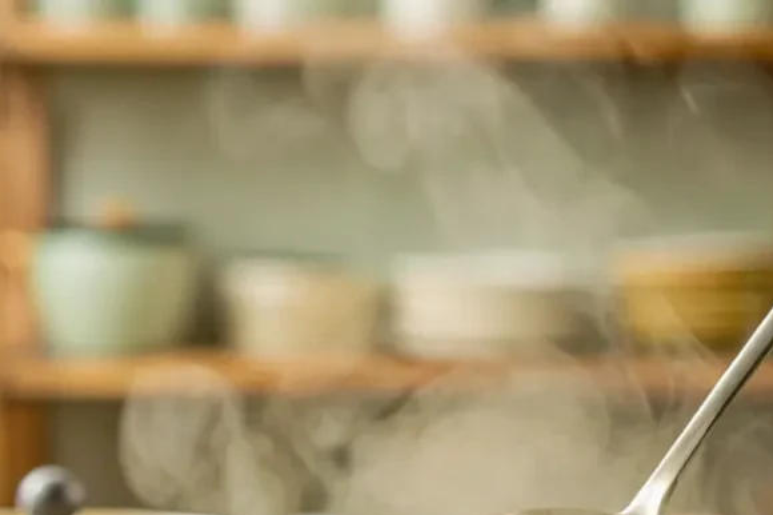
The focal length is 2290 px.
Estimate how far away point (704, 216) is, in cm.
195.8
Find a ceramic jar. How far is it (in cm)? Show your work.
Location: (111, 287)
Edge pixels: (24, 279), (195, 295)
Apparent span = sqrt((195 - 24)^2 + (295 - 279)^2) = 172 px
Actual span ≈ 13.0 cm
Distance = focal length * actual span / apparent span = 2290 * 13.0 / 172 = 173.1 cm
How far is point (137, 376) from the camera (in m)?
1.740
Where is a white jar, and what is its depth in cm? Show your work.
Location: (297, 310)
Edge pixels: (224, 300), (379, 319)
Apparent span = sqrt((379 - 224)^2 + (319 - 300)^2) = 156 px
Actual span ≈ 11.8 cm
Distance = focal length * actual span / apparent span = 2290 * 11.8 / 156 = 173.2 cm
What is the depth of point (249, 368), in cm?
173.7
